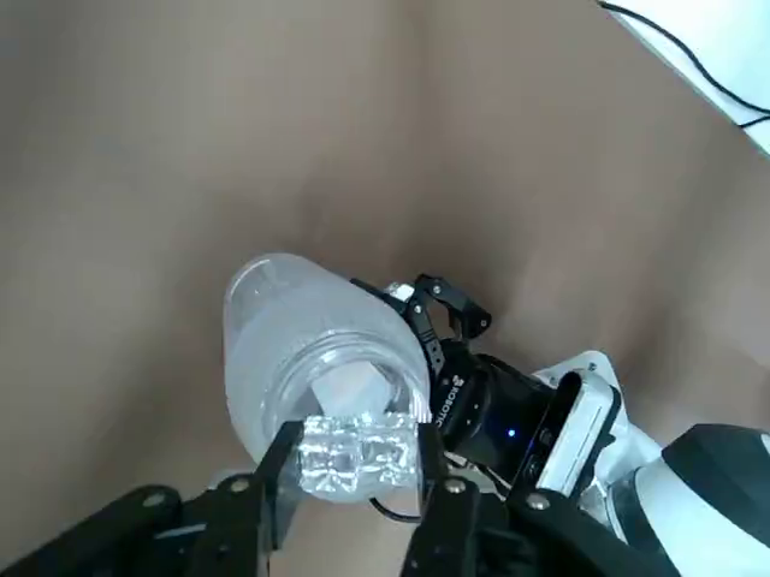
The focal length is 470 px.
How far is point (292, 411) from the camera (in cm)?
19.0
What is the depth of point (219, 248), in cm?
36.8
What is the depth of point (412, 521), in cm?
44.4
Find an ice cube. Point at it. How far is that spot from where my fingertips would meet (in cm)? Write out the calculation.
Where the fingertips would meet: pixel (362, 446), depth ≈ 15.6 cm
Ice cube: pixel (360, 447), depth ≈ 14.5 cm
Ahead = object depth - fingertip depth = 14.5 - 15.6 = -1.1 cm
Right of the fingertips ≈ 0.0 cm
Down from the fingertips ≈ -0.3 cm
Straight-line distance = √(ahead² + right² + down²) = √((-1.1)² + 0.0² + (-0.3)²) = 1.1 cm
